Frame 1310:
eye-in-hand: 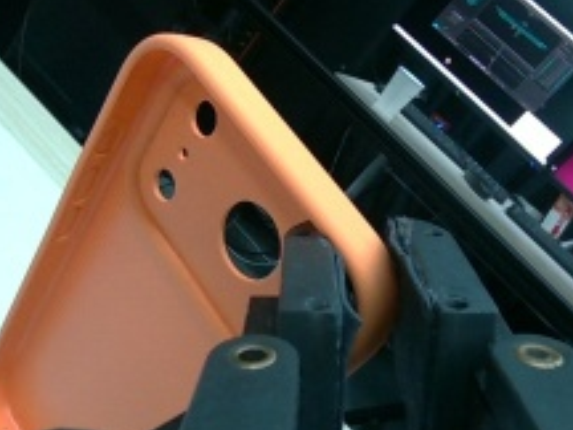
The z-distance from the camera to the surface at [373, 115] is 110 cm.
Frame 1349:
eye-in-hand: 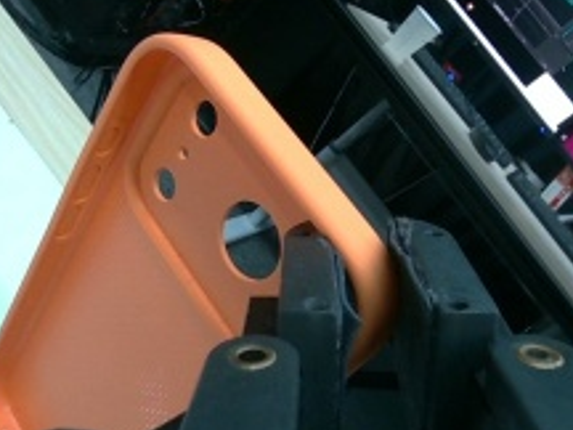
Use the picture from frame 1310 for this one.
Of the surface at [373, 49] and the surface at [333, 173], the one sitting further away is the surface at [333, 173].
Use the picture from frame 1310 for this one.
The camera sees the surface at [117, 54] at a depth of 164 cm.
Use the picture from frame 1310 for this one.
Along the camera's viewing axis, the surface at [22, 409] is 19 cm out.
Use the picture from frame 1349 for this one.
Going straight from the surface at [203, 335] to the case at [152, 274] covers 2 cm.
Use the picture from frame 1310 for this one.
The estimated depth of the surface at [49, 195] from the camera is 46 cm.
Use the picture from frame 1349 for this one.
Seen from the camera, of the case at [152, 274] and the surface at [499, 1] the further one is the surface at [499, 1].
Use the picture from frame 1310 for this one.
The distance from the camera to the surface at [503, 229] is 114 cm.
